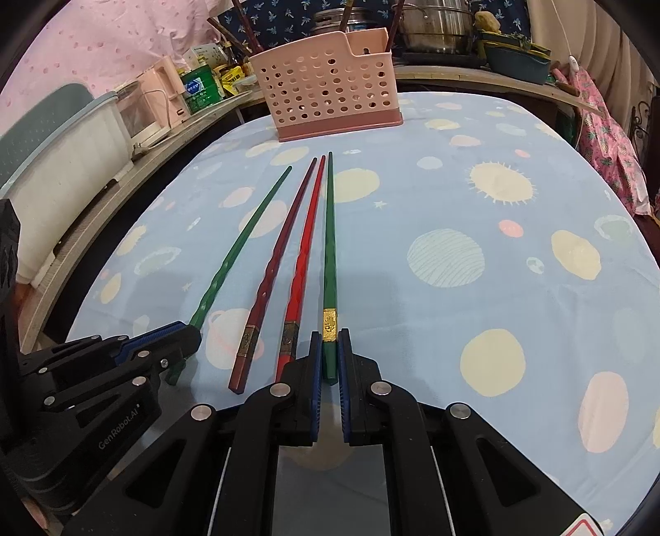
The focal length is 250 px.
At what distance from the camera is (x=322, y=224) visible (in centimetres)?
18.9

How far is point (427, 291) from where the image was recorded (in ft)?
0.440

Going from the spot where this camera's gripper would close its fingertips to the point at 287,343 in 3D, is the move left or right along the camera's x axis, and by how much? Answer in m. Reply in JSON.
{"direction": "left", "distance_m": 0.025}

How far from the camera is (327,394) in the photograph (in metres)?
0.113

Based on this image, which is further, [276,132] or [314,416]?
[276,132]

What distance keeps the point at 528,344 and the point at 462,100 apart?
0.455m

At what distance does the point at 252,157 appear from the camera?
324mm

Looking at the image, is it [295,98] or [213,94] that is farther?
[213,94]

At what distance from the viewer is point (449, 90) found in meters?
0.488

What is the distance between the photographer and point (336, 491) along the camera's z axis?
0.270ft

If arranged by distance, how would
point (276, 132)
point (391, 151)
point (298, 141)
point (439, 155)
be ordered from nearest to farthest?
1. point (439, 155)
2. point (391, 151)
3. point (298, 141)
4. point (276, 132)

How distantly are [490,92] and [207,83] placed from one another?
0.855 m

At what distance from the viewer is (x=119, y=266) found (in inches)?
9.92

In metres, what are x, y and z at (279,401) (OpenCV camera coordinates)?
(-0.016, 0.038, 0.071)

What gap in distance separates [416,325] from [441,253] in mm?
52

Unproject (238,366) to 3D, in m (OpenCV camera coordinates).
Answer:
(-0.051, 0.049, 0.128)

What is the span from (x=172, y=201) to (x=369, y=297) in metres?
0.338

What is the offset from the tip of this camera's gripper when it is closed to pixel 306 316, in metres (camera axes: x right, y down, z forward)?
(-0.015, -0.014, 0.014)

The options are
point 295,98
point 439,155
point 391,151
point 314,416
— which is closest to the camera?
point 314,416

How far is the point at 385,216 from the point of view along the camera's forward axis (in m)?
0.179

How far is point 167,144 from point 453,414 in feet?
1.856

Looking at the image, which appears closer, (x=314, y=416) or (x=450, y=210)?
(x=314, y=416)

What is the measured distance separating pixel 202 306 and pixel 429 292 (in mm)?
150

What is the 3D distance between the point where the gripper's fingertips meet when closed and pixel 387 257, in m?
0.065

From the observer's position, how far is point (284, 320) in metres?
0.145

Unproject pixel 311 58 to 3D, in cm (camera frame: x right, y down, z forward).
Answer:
(-2.5, -27.1, 22.9)

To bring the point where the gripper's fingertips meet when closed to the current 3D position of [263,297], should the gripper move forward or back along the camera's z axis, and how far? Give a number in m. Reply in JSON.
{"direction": "forward", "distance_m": 0.026}
